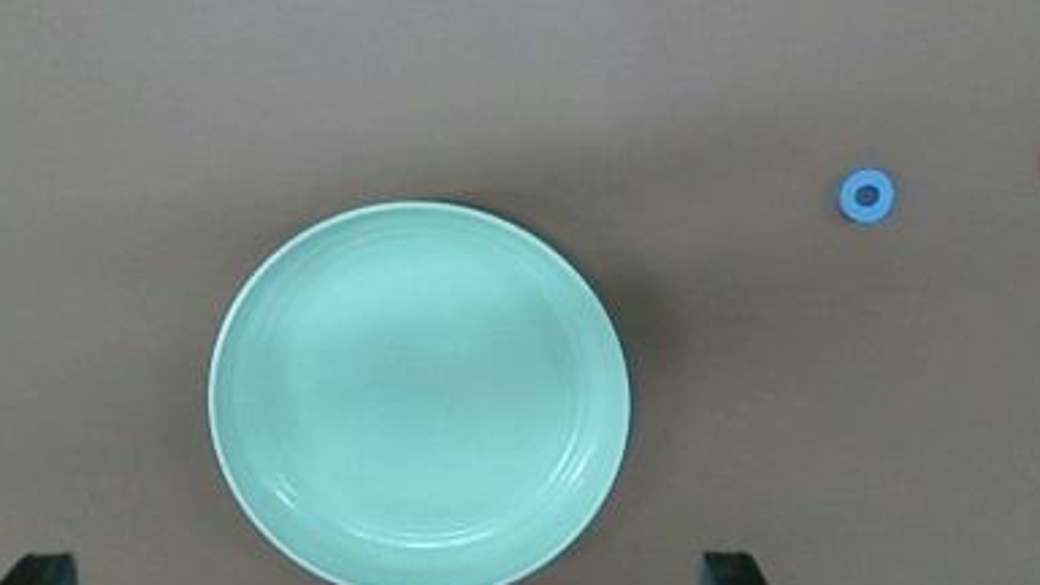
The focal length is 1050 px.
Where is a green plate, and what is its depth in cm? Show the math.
Position in the image: (423, 385)
Edge pixels: (209, 402), (626, 402)
Span in the image = 626 - 209 = 417 px
Physical span ~ 19.6 cm
Distance = focal length * physical span / span in the image = 1050 * 19.6 / 417 = 49.4 cm
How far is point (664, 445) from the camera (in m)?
0.518
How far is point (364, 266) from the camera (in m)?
0.503
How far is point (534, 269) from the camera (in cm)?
49.4
